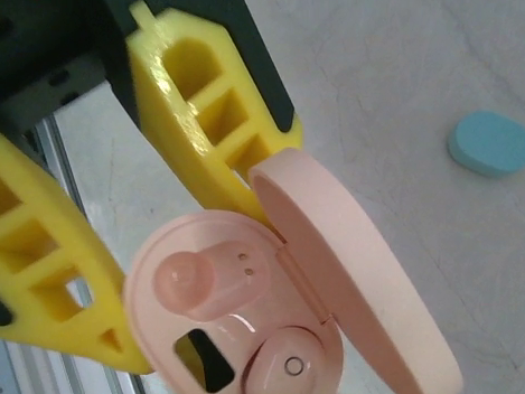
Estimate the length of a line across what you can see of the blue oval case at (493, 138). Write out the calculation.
Actual size ≈ 4.6 cm
Edges: (477, 172), (505, 116)
Apparent size = √((505 - 477)² + (172 - 116)²) = 63 px
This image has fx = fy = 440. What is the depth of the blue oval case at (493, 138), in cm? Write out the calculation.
Distance from the camera = focal length · actual size / apparent size = 440 · 4.6 / 63 = 32.1 cm
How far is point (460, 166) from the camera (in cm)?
35.6
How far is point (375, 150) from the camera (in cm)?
36.0
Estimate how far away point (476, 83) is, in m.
0.362
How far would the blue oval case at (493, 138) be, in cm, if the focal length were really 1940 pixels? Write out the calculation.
Distance from the camera = focal length · actual size / apparent size = 1940 · 4.6 / 63 = 141.7 cm
